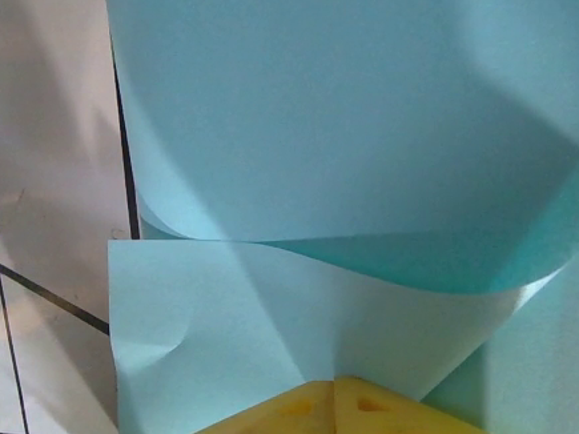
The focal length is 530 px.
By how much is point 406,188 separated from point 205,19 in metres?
0.050

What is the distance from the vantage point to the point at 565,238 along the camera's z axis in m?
0.062

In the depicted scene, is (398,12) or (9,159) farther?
(9,159)

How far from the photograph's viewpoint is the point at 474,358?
0.074 meters

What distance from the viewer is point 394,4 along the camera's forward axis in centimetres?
7.1

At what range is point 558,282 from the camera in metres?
0.064

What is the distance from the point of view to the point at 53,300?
174 millimetres

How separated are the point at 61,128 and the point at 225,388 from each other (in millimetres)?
84

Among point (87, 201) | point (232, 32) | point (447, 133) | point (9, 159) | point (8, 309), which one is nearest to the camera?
point (447, 133)

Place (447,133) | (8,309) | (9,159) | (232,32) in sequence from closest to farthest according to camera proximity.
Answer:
(447,133), (232,32), (9,159), (8,309)

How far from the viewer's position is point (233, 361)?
10.8 centimetres

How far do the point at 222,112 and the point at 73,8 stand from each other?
57mm

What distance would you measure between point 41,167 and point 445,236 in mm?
129

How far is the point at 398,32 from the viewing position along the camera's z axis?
2.81 inches

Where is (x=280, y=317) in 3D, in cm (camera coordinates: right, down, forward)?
(-0.2, 1.8, 9.7)

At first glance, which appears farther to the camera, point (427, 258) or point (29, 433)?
point (29, 433)

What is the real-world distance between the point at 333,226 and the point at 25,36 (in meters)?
0.112

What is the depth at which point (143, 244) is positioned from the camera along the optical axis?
4.54 inches

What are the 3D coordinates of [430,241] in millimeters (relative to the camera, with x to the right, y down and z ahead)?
(20, 4, 74)

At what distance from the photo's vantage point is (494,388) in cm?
7.3

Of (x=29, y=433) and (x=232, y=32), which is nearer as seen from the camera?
(x=232, y=32)

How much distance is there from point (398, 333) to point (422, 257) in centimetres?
1.3

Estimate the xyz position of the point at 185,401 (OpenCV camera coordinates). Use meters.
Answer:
(-0.023, 0.041, 0.117)
